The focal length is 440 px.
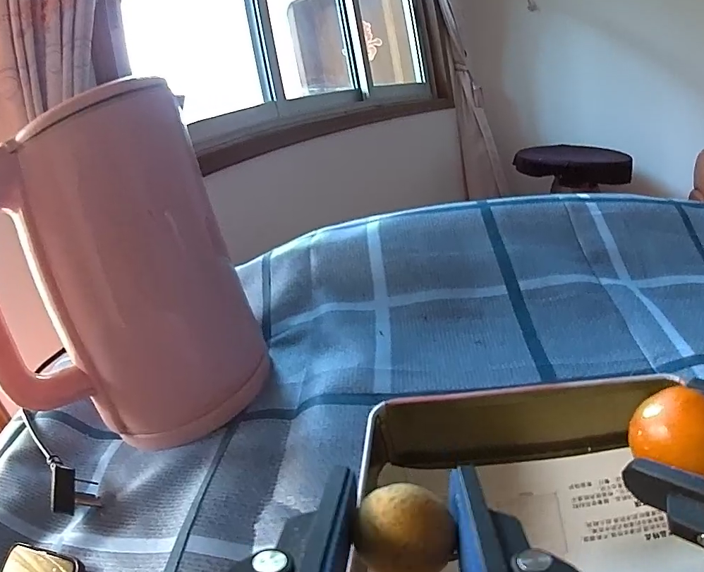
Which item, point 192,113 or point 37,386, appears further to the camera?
point 192,113

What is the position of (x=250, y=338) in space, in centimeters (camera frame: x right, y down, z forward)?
(-7.3, 3.6, 30.3)

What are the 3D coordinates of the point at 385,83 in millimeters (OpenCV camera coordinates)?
(134, -992, 1930)

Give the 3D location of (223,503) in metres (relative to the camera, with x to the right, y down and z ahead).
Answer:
(-0.071, 0.110, 0.198)

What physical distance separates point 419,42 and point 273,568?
7.824ft

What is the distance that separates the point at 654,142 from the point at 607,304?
2.312 m

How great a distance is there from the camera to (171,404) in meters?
0.253

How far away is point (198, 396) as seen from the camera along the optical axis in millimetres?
261

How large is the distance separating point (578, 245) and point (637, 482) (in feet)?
0.917

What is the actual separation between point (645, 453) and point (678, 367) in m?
0.157

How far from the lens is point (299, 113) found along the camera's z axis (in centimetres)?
142.4

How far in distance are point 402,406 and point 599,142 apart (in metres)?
2.499

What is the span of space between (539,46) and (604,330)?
2432 millimetres

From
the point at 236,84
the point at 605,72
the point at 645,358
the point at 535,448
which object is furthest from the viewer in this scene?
the point at 605,72

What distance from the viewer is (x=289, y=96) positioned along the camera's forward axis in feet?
4.718

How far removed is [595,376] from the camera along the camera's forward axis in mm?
233

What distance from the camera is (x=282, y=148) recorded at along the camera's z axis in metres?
1.302

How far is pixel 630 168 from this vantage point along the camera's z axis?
1.692m

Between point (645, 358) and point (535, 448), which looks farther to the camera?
point (645, 358)

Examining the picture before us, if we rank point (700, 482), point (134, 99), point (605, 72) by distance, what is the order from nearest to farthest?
point (700, 482), point (134, 99), point (605, 72)

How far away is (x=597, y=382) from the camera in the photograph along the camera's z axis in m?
0.163

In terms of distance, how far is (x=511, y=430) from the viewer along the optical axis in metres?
0.184

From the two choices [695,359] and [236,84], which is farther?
[236,84]
